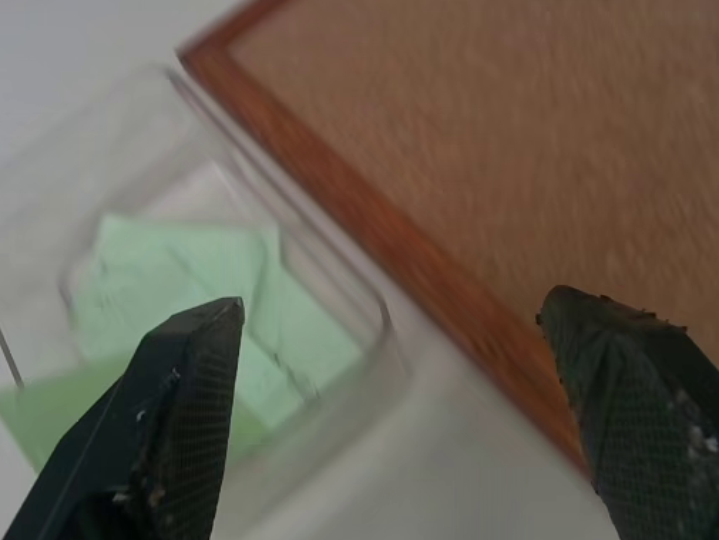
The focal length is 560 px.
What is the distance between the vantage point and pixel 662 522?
68 mm

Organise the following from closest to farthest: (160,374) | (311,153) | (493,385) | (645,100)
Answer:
(160,374)
(493,385)
(645,100)
(311,153)

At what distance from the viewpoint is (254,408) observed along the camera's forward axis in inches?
8.38

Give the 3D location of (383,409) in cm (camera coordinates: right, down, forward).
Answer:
(0.9, 5.3, 21.0)

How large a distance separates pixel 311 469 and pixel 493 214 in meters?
0.12

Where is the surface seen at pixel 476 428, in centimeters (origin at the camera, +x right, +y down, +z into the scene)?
(4.2, 5.7, 19.9)

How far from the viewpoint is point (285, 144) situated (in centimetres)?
26.8

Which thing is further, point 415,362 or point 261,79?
point 261,79

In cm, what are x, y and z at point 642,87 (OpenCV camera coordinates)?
(11.9, -7.7, 23.3)

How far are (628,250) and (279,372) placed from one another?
137mm

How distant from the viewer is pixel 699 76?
0.23m

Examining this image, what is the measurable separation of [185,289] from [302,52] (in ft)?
0.48

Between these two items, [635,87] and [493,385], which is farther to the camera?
[635,87]

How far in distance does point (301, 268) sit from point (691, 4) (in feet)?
0.69

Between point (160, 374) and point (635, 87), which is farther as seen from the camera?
point (635, 87)

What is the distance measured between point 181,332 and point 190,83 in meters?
0.27

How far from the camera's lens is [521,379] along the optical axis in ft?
0.63

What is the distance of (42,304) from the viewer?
0.26 metres

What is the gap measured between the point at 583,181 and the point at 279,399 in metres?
0.15

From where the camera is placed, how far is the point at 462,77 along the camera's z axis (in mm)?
258

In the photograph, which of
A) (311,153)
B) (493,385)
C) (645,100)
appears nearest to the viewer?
(493,385)

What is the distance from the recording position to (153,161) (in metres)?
0.27

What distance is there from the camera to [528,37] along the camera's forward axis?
10.24 inches
